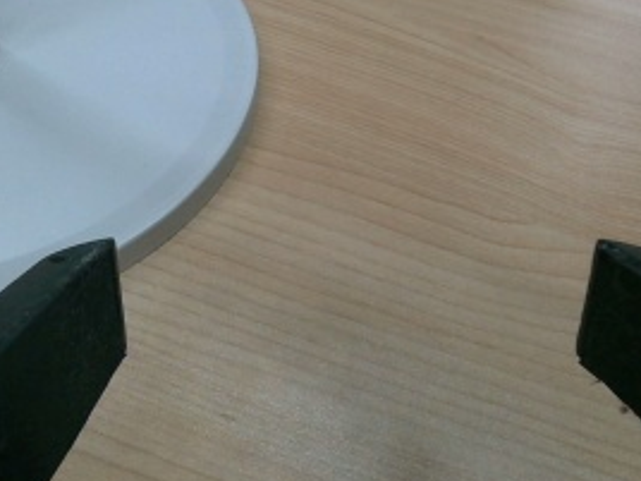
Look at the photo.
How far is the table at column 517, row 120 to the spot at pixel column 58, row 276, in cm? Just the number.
18.1
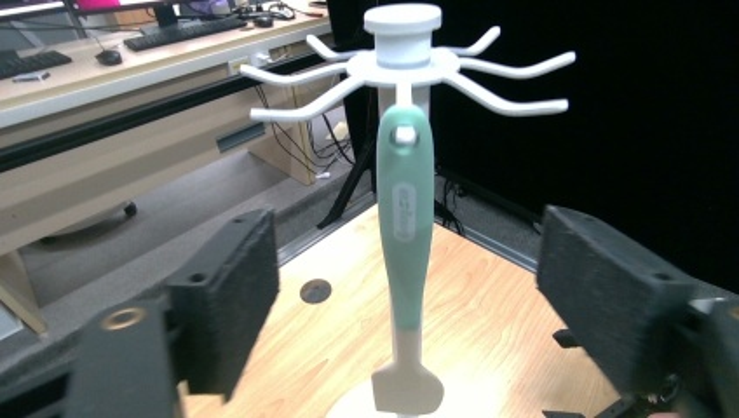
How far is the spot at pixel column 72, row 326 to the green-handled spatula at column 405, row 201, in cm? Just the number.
167.0
